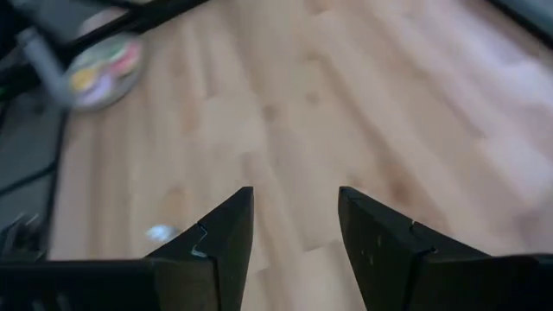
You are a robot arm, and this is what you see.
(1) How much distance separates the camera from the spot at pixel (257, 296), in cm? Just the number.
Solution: 30.2
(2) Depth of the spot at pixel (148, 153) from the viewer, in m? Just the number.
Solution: 0.448
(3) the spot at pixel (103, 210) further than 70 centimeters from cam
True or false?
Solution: False
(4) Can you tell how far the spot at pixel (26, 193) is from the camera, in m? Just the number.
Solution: 0.487
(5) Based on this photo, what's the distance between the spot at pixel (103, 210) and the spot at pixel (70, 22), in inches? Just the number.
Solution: 20.9
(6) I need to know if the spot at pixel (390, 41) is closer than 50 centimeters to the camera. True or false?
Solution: True
